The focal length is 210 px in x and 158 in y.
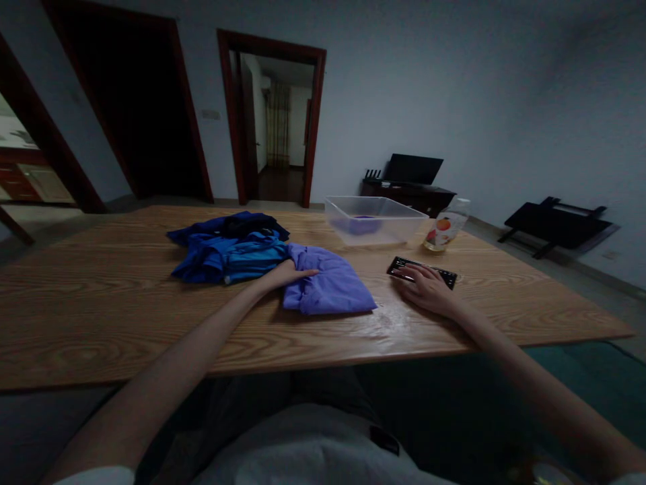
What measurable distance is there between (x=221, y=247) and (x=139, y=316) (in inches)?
8.28

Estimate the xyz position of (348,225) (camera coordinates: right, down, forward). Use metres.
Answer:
(0.080, -0.072, 0.639)

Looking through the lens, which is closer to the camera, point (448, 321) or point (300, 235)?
point (448, 321)

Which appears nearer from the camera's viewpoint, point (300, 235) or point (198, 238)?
point (198, 238)

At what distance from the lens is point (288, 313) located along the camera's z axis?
1.345ft

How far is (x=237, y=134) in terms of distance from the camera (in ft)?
7.702

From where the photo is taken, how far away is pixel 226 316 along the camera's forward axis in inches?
13.36

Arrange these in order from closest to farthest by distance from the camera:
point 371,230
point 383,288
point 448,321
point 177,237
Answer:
point 448,321 → point 383,288 → point 177,237 → point 371,230

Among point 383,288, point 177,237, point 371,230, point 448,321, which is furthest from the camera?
point 371,230

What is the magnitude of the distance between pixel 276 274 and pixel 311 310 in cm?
12.3

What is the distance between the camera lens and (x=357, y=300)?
42.7cm

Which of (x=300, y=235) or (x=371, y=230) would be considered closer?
(x=300, y=235)

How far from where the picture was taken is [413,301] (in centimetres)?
44.9

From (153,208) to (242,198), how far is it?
6.774ft

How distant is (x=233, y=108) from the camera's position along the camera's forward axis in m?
2.152

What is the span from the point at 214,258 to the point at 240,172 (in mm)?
2621

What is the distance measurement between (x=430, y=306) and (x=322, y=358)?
10.04 inches

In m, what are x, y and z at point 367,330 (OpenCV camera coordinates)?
(0.083, 0.219, 0.391)

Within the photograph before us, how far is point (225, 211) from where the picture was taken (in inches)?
34.57

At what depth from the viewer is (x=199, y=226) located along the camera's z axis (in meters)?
0.543

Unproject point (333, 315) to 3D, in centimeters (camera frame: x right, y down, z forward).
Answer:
(2.2, 19.5, 41.8)

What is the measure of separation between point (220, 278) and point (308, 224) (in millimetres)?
444

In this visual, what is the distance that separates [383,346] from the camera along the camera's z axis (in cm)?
36.3
